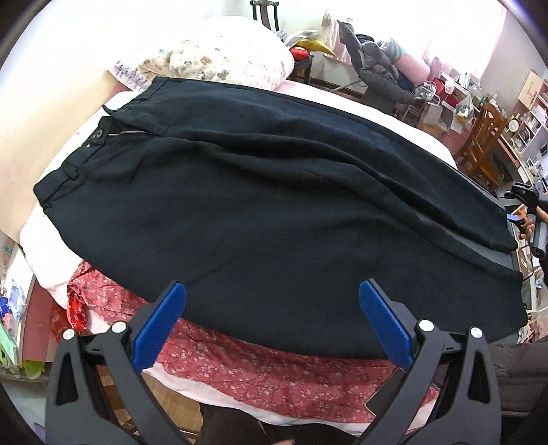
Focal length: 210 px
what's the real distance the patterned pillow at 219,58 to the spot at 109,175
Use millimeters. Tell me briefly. 629 millimetres
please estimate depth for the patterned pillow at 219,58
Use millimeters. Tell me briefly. Approximately 553 millimetres.
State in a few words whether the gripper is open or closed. Open
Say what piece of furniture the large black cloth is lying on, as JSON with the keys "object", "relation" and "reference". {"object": "large black cloth", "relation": "on", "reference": "bed"}
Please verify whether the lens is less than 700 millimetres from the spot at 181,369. Yes
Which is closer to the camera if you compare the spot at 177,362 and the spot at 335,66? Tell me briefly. Going with the spot at 177,362.
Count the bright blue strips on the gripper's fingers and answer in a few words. Two blue strips
